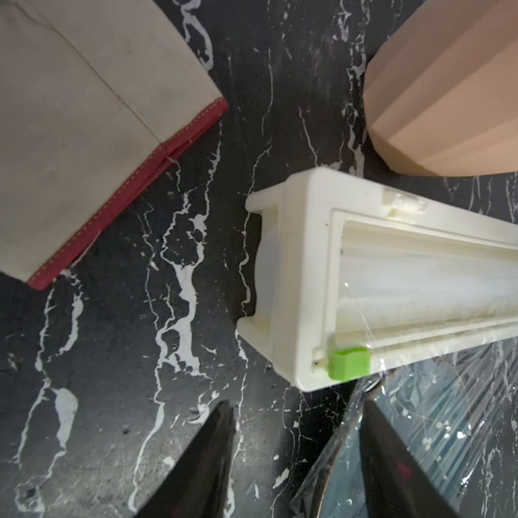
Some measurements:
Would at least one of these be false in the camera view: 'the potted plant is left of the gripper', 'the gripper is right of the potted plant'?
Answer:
yes
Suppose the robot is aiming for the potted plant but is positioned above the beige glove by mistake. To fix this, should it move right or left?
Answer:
right
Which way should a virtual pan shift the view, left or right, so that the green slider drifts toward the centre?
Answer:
right
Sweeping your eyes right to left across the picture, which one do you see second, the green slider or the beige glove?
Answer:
the beige glove
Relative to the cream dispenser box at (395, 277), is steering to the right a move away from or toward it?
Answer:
toward
